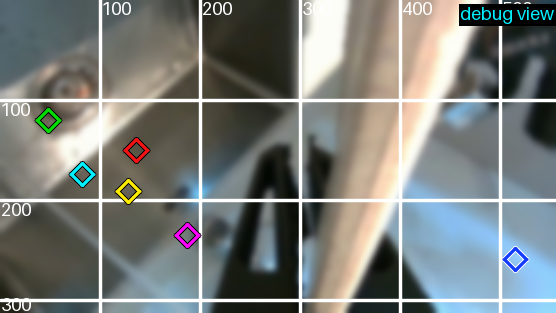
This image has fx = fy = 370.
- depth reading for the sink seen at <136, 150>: 60.2 cm
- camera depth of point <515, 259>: 61.2 cm
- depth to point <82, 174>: 57.8 cm
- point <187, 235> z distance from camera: 55.5 cm
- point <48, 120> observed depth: 51.2 cm
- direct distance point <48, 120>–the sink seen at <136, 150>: 13.5 cm
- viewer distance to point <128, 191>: 56.8 cm
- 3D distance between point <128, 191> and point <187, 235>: 11.6 cm
